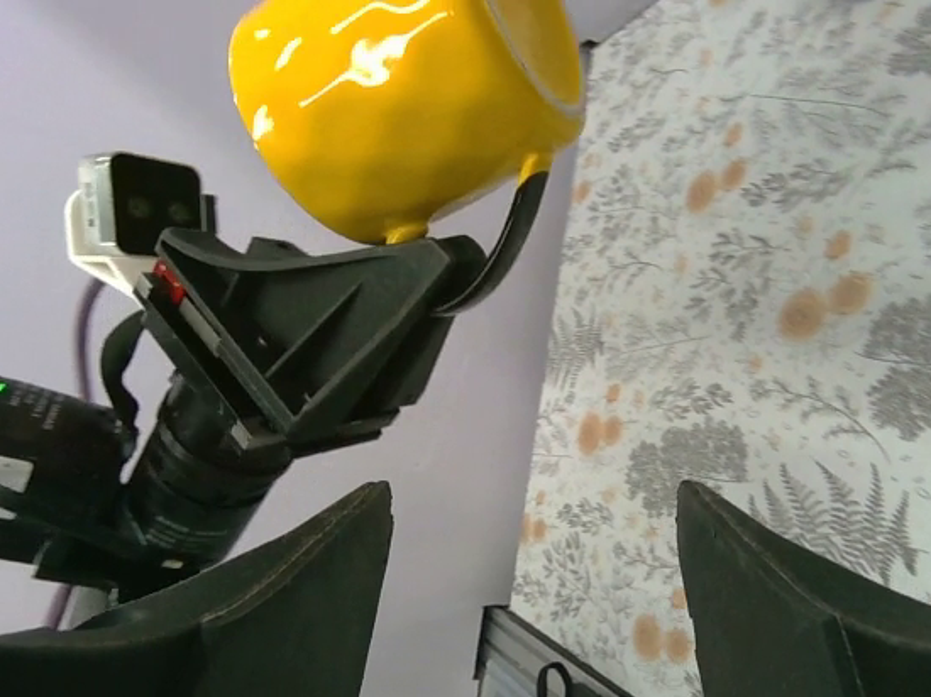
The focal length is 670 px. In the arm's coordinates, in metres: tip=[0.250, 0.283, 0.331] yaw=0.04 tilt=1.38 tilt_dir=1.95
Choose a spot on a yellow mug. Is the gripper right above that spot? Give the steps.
Yellow mug: at (390, 110)
Going straight down, the gripper lands: right of the image
Error right in the image ≈ -0.029 m
Error up in the image ≈ 0.116 m
Image right, in the arm's axes = (cos(yaw), sin(yaw)) = (cos(0.04), sin(0.04)) = (0.999, 0.040)
Image up, in the arm's axes = (-sin(yaw), cos(yaw)) = (-0.040, 0.999)
Move = error right × image right + error up × image up = -0.029 × (0.999, 0.040) + 0.116 × (-0.040, 0.999) = (-0.034, 0.115) m
Target = tip + move = (0.250, 0.283) + (-0.034, 0.115) = (0.216, 0.398) m
Length of the move = √((-0.034)² + 0.115²) = 0.120 m
Lined up (within 0.02 m)? 0.120 ≥ 0.02, so no
